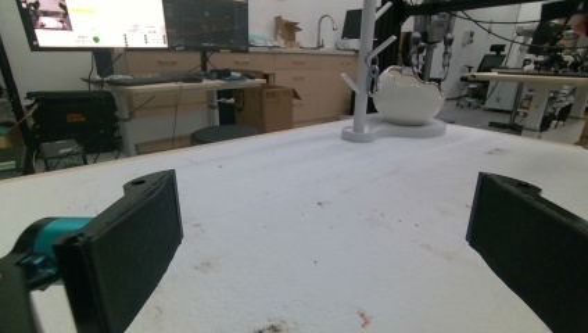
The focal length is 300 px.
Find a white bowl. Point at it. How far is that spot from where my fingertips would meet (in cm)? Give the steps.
Where the fingertips would meet: pixel (321, 183), depth ≈ 11.2 cm
White bowl: pixel (409, 99), depth ≈ 53.9 cm
Forward = object depth − fingertip depth = 53.9 − 11.2 = 42.7 cm
Right of the fingertips ≈ 20.0 cm
Down from the fingertips ≈ -12.6 cm
Distance = √(forward² + right² + down²) = √(42.7² + 20.0² + (-12.6)²) = 48.8 cm
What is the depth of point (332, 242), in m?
0.228
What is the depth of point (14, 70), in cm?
214.2
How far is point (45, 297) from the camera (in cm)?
16.7
